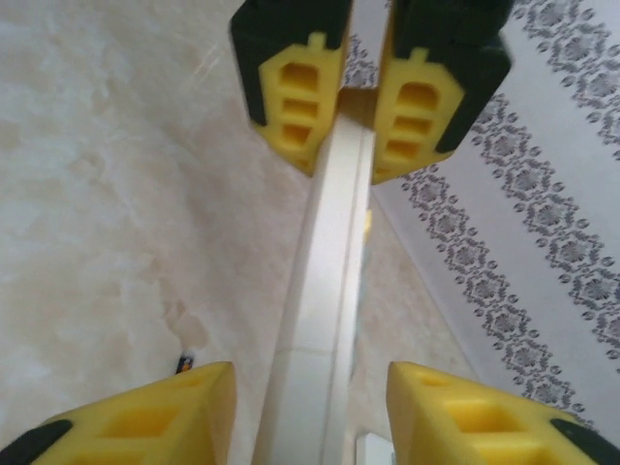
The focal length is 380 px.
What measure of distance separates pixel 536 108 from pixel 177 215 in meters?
0.513

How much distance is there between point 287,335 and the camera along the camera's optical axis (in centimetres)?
7.8

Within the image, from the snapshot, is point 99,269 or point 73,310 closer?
point 73,310

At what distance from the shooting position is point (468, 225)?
60.9 cm

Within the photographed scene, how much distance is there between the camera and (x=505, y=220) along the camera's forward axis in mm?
579

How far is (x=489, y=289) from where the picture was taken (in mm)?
602

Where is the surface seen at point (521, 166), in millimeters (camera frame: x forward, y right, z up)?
(558, 312, 104)

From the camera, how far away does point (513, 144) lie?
56.0 cm

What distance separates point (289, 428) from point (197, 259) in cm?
26.6

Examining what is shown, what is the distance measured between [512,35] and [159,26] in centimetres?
48.1

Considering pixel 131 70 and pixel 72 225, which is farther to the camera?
pixel 131 70

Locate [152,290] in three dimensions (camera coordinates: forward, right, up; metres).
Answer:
(0.275, -0.114, -0.039)

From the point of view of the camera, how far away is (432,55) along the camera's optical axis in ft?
0.268

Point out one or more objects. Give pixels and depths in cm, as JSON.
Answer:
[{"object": "remote control", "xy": [334, 243], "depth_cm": 8.7}]

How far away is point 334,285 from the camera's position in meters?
0.082

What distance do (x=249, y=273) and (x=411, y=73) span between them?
0.937ft

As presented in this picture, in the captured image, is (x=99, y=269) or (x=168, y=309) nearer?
(x=99, y=269)

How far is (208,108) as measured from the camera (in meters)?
0.433
